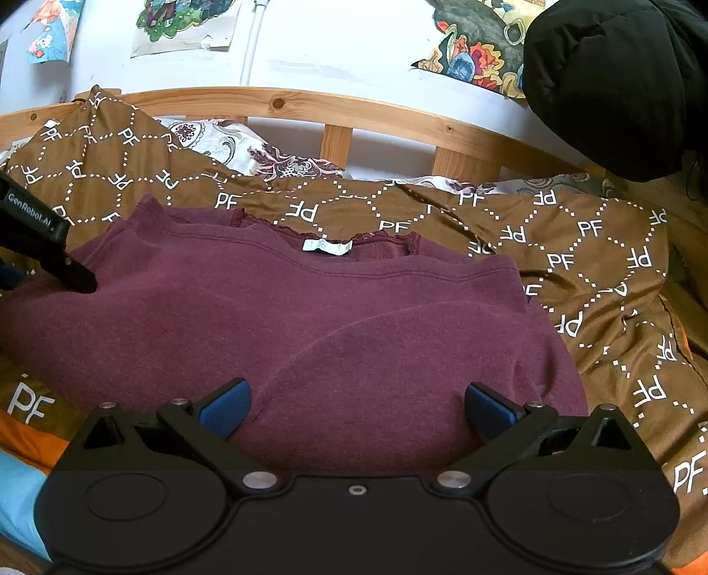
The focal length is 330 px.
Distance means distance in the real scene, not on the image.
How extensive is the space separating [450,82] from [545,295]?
0.445m

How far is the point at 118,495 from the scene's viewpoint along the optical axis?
41mm

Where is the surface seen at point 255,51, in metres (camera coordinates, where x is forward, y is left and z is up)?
(0.461, 0.193, 0.473)

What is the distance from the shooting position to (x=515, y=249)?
331 mm

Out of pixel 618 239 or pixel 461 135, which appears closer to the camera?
pixel 618 239

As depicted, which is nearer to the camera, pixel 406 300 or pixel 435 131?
pixel 406 300

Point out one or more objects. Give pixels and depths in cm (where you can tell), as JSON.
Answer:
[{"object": "patterned pillow", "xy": [230, 146], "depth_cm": 45.0}, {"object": "black jacket", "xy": [620, 80]}, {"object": "wooden bed rail", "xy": [310, 106], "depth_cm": 46.6}, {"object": "maroon sweater", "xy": [310, 319]}, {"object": "white label", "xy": [326, 248], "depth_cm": 31.4}, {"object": "brown PF-patterned bedspread", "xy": [575, 266], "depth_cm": 29.2}]

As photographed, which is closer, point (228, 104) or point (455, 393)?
point (455, 393)

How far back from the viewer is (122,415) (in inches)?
2.75

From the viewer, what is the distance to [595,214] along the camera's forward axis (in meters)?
0.311

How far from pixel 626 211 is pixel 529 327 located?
257mm

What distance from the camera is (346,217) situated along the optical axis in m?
0.353

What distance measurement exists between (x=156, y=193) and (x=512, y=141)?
553mm

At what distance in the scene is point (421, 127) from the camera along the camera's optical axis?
18.79 inches

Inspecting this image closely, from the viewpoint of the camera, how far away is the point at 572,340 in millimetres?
230

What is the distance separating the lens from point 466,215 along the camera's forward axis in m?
0.370

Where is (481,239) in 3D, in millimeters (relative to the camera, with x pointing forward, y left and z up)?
(333, -132, 70)
